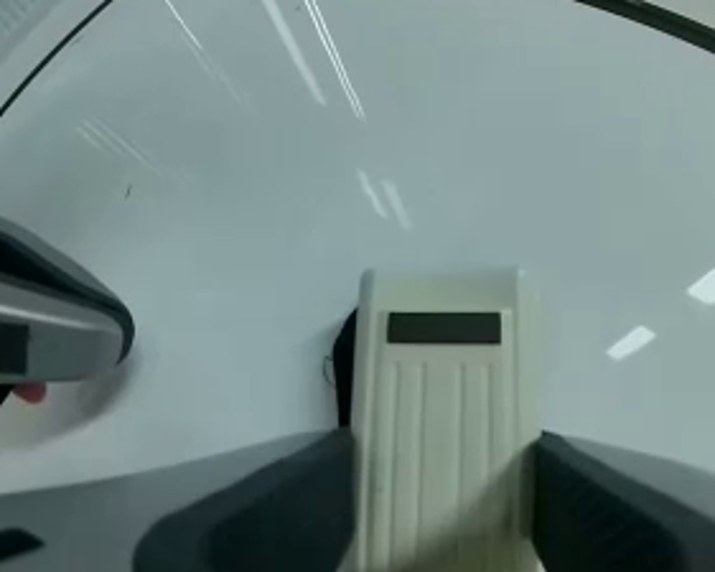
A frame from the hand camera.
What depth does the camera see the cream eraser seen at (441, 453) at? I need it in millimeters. 93
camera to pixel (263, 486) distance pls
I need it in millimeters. 74
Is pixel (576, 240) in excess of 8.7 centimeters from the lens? yep
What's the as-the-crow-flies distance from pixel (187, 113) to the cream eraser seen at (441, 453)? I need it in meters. 0.244
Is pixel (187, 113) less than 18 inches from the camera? yep
